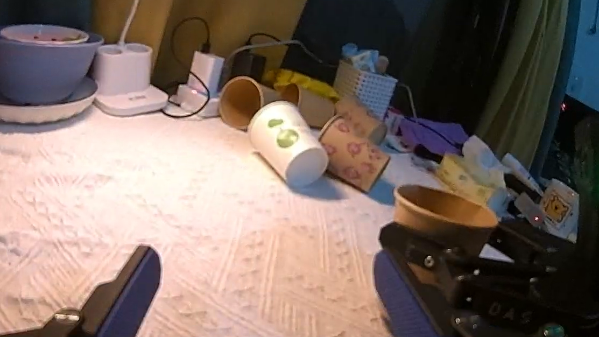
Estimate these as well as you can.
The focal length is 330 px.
- Working up from the photo's lower edge, would the cup at (x=280, y=135) be met later than the desk lamp at (x=124, y=67)?
- no
- A tight bounding box around the desk lamp at (x=124, y=67) must grow to also include the cup at (x=280, y=135). Which side edge has to be pushed outward, the right or left one?
- right
- If this photo were rotated 90 degrees counterclockwise, would the lilac bowl at (x=34, y=74) end up nearer the bottom or top?
- bottom
- With pixel columns counted from the left edge, is the desk lamp at (x=124, y=67)'s column minus the centre column negative or positive?
- negative
